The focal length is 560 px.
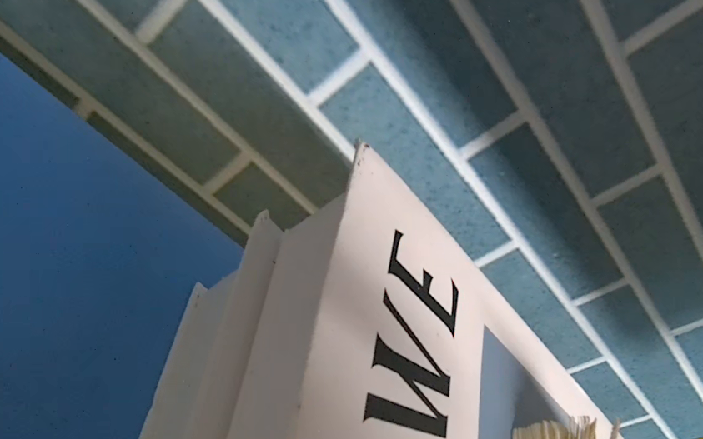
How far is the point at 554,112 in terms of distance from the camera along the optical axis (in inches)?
10.59

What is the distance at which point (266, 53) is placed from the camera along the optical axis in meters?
0.277

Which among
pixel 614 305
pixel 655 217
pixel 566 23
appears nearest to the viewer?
pixel 566 23

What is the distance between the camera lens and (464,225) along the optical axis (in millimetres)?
319

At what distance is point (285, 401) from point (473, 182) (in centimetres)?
20.5

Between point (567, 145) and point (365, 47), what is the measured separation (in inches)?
4.12

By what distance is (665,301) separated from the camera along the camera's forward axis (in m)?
0.330

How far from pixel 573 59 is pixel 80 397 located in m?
0.225

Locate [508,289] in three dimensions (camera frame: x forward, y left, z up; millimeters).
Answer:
(344, -99, -42)

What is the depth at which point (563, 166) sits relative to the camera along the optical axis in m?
0.286

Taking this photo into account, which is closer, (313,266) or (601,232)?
(313,266)

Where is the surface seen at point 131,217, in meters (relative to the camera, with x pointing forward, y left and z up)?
(0.219, 0.076, -0.002)

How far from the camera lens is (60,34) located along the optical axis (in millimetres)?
288

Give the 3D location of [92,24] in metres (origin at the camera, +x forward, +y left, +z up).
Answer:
(0.283, 0.106, 0.072)

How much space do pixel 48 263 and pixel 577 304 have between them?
0.285 metres

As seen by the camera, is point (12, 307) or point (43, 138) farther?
point (43, 138)

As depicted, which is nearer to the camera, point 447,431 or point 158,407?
point 447,431

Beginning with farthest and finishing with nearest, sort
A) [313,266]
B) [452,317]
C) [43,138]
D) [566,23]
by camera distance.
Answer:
[566,23]
[43,138]
[452,317]
[313,266]

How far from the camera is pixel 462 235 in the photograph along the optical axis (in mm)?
324

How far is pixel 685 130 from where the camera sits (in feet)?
0.861

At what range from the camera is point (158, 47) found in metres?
0.284

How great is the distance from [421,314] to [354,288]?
2.8cm

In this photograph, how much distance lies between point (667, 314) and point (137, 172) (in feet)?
1.017
